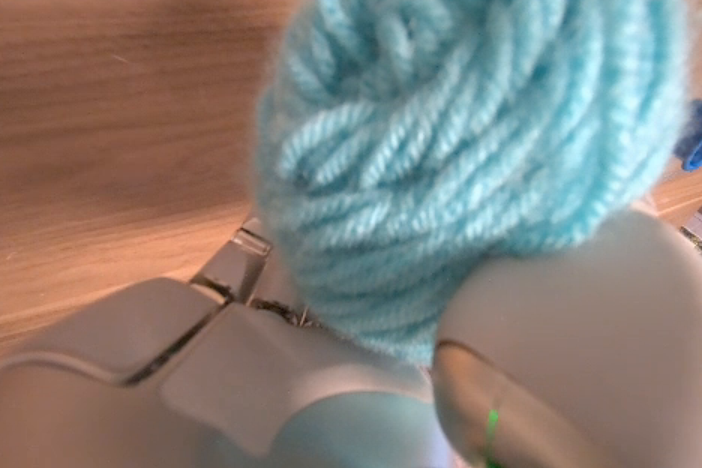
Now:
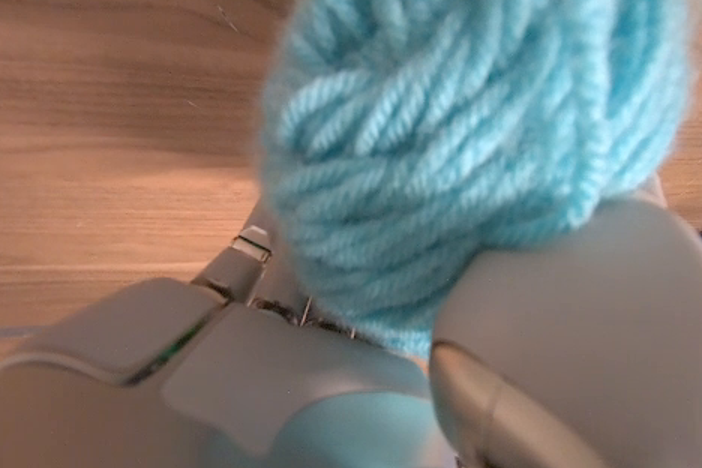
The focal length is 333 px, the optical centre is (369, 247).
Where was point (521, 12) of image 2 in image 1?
moved
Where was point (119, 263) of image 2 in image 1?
[74, 295]
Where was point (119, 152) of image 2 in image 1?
[40, 145]
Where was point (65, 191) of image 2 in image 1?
out of view
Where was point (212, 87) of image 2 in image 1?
[143, 32]
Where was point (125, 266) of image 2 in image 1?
[83, 297]
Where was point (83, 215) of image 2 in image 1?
[12, 242]
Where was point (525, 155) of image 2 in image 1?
moved
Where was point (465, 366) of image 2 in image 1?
moved
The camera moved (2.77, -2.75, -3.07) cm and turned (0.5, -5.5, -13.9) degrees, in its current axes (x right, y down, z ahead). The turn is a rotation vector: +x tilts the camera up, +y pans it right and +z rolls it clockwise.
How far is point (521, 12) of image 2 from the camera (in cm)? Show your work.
Same point in image 1: it moved, so can't triangulate
Depth ≈ 5.6 cm
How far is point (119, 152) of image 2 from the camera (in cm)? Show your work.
Same point in image 1: (40, 145)
Lens distortion: small, but non-square pixels can throw off triangulation
Depth ≈ 22.0 cm
